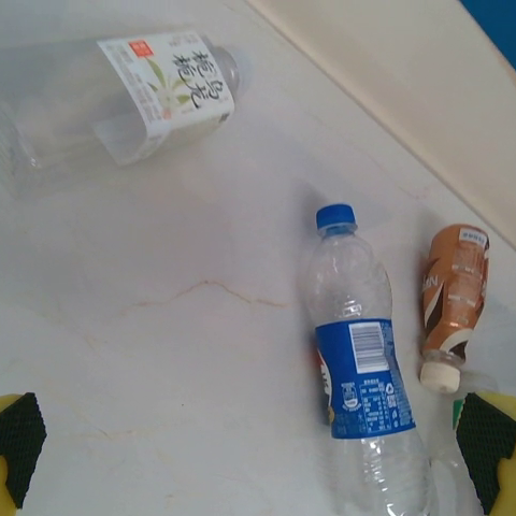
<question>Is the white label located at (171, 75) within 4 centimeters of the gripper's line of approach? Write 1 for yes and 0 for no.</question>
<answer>0</answer>
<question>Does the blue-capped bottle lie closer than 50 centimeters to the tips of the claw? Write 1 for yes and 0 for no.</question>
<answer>1</answer>
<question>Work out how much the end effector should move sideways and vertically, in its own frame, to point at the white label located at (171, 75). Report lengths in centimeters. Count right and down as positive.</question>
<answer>-4.5, -6.1</answer>
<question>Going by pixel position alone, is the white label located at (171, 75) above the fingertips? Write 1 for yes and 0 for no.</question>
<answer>1</answer>
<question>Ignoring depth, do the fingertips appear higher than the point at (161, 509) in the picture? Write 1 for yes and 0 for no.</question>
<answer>1</answer>
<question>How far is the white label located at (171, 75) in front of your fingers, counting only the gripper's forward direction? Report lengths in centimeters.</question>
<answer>21.0</answer>
